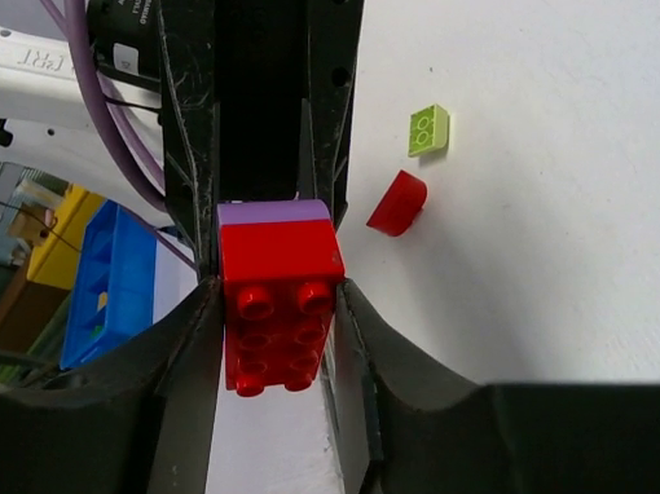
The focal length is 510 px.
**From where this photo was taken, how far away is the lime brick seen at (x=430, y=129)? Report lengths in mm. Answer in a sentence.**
It's 487 mm away.

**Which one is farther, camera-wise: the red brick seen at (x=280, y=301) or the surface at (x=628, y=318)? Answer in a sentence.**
The surface at (x=628, y=318) is deeper.

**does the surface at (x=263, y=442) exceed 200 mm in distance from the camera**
yes

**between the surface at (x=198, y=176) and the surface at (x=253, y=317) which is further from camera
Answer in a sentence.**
I'd go with the surface at (x=198, y=176).

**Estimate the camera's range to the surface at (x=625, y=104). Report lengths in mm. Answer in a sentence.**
I'd say 368 mm.

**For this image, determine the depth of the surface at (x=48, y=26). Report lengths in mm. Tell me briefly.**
About 734 mm.

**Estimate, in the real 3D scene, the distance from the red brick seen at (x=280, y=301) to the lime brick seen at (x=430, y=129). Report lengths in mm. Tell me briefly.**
Estimated: 387 mm.

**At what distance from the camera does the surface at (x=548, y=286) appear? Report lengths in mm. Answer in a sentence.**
I'd say 372 mm.

